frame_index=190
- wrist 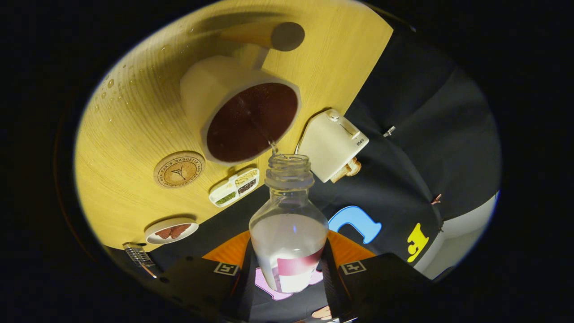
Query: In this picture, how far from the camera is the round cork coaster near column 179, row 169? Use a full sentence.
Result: Relative to the camera, the round cork coaster near column 179, row 169 sits at a depth of 0.190 m.
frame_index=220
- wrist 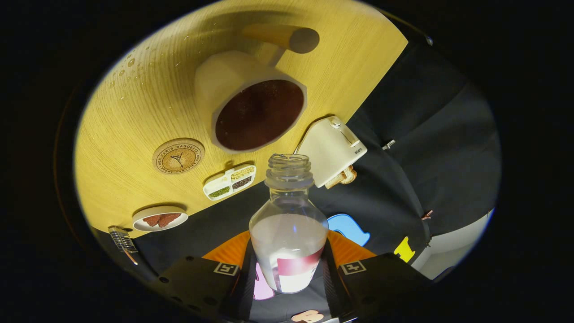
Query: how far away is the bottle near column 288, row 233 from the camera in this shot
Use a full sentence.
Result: Looking through the camera, the bottle near column 288, row 233 is about 0.090 m away.
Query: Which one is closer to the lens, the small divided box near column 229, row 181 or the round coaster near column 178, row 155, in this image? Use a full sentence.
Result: Of the two, the small divided box near column 229, row 181 and the round coaster near column 178, row 155, the one nearest the camera is the round coaster.
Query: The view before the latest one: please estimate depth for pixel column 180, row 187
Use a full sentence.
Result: The depth of pixel column 180, row 187 is 0.220 m.
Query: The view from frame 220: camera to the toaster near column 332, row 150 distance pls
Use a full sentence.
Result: Relative to the camera, the toaster near column 332, row 150 sits at a depth of 0.382 m.
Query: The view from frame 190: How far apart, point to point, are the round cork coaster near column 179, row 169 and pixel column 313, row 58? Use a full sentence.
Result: The distance from the round cork coaster near column 179, row 169 to pixel column 313, row 58 is 0.326 m.
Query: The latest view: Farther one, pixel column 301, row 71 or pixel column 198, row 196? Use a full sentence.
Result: In terms of distance to the camera, between pixel column 301, row 71 and pixel column 198, row 196 the larger belongs to pixel column 198, row 196.
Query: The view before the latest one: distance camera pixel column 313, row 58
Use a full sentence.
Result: Pixel column 313, row 58 appears at a camera distance of 0.197 m.
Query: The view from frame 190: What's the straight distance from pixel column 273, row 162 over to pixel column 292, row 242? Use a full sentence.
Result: From pixel column 273, row 162 to pixel column 292, row 242 it is 0.064 m.
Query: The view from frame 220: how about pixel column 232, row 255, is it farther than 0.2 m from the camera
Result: no
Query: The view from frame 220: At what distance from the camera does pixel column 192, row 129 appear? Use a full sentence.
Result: The distance from the camera to pixel column 192, row 129 is 0.177 m.
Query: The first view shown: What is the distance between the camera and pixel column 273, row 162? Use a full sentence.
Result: Relative to the camera, pixel column 273, row 162 sits at a depth of 0.097 m.
